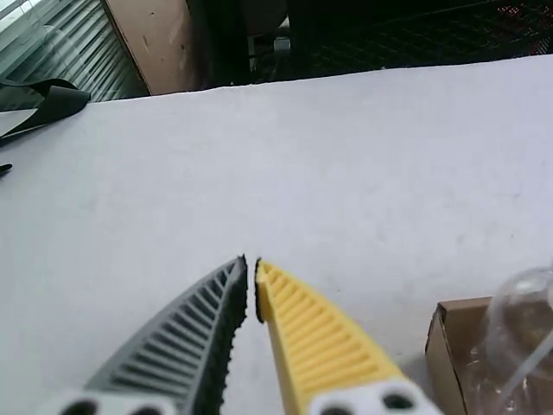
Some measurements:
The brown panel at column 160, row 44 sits one hundred thirteen centimetres from the camera.
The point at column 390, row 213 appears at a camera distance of twenty-eight centimetres.
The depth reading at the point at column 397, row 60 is sixty-seven centimetres.
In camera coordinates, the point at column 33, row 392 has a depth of twenty-four centimetres.
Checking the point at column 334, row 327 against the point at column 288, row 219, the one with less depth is the point at column 334, row 327.
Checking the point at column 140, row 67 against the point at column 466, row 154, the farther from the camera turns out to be the point at column 140, row 67.
